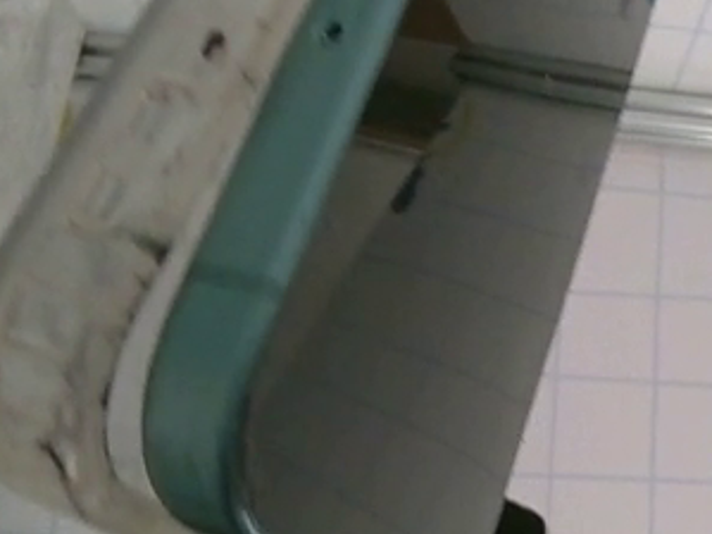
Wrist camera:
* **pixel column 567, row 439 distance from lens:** 25.9 inches
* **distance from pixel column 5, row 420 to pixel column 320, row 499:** 1.0 inches
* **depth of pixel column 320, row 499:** 3.1 inches
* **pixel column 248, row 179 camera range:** 2.6 inches
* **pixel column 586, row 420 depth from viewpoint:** 26.1 inches
